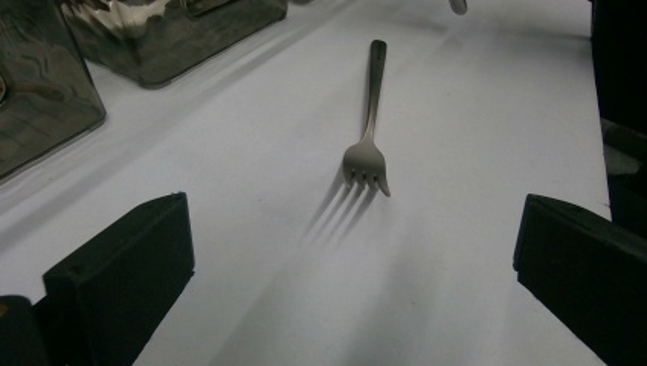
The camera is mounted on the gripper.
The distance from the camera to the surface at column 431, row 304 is 0.136 m.
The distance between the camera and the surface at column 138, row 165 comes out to 0.162 m.
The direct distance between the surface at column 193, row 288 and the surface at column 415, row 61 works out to 0.234 m.
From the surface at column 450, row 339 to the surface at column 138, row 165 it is 0.160 m.
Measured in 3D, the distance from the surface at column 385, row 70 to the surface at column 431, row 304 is 0.177 m.
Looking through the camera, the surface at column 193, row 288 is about 0.127 m away.
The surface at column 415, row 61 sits 0.268 m from the camera.
